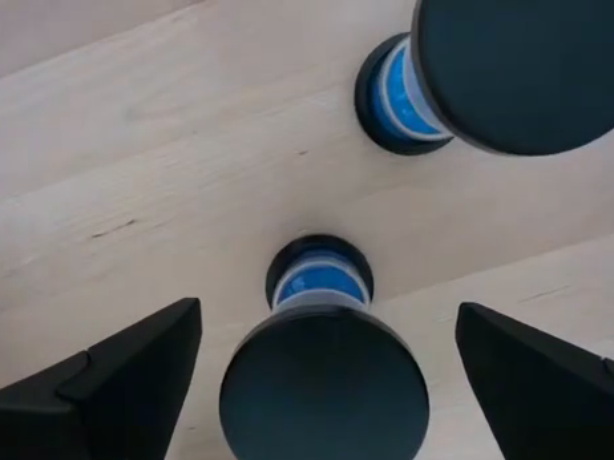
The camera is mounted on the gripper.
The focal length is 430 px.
(1) Looking at the image, is the black round cap @ 538,68 situated on the gripper's left or right? Reply in plain English.
Solution: Looks like right.
(2) Quick one: in the hand's frame, is the black round cap @ 538,68 up or down from the tool line, and how far? (in metres) Reply in plain English.
Solution: 0.059 meters up in the tool frame.
